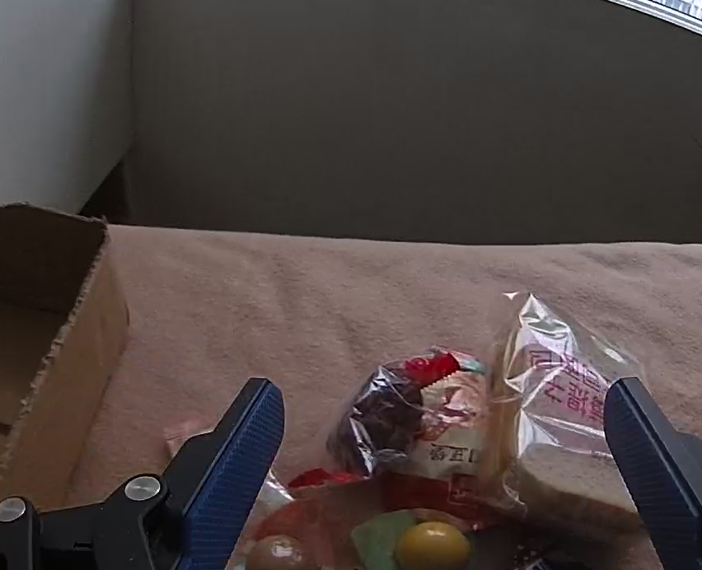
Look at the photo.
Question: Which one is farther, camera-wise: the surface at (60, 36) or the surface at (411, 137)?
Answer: surface at (411, 137)

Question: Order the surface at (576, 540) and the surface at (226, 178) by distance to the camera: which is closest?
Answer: surface at (576, 540)

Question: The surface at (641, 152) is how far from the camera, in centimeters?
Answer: 72

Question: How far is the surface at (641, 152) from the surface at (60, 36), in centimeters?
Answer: 85

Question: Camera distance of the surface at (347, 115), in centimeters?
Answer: 70

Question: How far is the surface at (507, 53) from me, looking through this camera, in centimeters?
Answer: 63

